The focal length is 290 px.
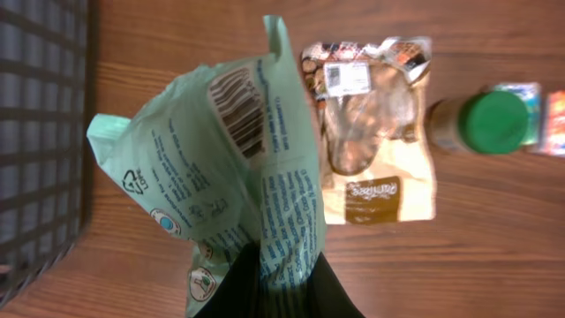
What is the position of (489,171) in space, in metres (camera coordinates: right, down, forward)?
(0.274, 0.016, 0.378)

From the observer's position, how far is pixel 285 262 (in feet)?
0.24

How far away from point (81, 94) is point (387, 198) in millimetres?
371

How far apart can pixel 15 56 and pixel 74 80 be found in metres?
0.08

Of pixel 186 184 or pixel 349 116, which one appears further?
pixel 349 116

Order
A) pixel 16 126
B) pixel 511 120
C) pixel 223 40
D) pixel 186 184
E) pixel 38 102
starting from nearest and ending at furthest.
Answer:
pixel 186 184, pixel 16 126, pixel 38 102, pixel 511 120, pixel 223 40

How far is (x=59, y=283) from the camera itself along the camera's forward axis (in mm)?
385

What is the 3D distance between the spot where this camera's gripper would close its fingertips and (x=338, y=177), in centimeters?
26.1

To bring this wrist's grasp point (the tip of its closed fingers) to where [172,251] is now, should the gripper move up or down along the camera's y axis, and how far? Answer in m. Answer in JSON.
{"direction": "down", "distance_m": 0.089}

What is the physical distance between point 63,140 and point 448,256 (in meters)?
0.49

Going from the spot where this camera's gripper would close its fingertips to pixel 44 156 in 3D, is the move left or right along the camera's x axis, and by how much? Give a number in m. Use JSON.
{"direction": "left", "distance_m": 0.223}

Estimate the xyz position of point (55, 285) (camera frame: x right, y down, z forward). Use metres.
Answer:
(-0.310, 0.171, 0.385)

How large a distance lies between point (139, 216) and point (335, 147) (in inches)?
10.63

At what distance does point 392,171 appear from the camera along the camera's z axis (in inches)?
13.58

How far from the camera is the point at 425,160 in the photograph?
13.75 inches

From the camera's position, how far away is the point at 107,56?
35.5 cm

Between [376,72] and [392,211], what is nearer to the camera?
[376,72]

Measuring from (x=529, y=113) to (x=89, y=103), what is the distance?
495 millimetres

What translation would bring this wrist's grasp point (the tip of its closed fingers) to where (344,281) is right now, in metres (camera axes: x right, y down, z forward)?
(0.085, 0.132, 0.296)

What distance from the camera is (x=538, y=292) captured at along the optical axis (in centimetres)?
39.7

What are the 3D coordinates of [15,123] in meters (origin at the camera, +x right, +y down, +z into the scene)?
(-0.216, -0.030, 0.229)

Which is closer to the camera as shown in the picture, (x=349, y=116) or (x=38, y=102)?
(x=38, y=102)

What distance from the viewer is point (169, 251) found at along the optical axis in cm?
38.3

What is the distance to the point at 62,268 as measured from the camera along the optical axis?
0.38 metres

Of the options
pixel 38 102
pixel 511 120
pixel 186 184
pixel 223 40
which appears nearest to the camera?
pixel 186 184

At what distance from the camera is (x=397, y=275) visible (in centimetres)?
39.1

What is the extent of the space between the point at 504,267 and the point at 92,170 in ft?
1.87
